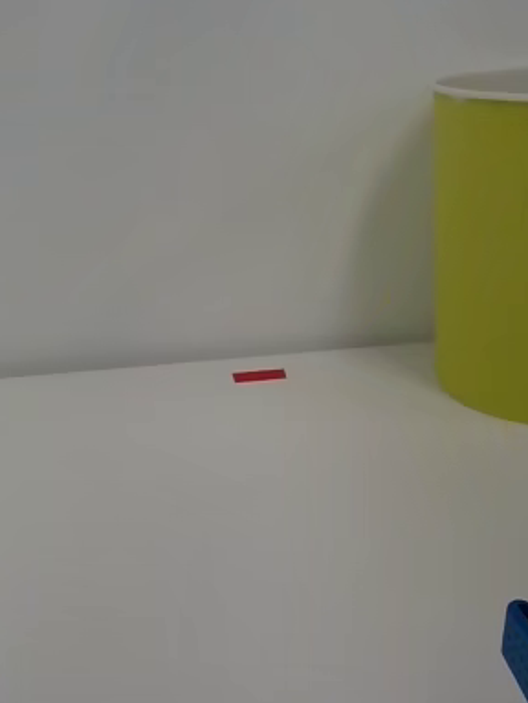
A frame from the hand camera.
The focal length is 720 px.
Prompt: How far off is the point at (72, 222) from whoever took this picture (mm)?
Response: 610 mm

Prompt: Which is closer to the camera if you compare the point at (343, 648) and the point at (380, 308)?
Response: the point at (343, 648)

Prompt: What's the depth to the point at (70, 370) (mm)?
Response: 671 mm

Prompt: Report the depth value at the point at (296, 290). Use mm.
Response: 658 mm

Prompt: Range to the point at (356, 52) (mm)?
Response: 582 mm

Prompt: Give the depth of the point at (384, 77) relative to the camera. Use mm.
Response: 592 mm

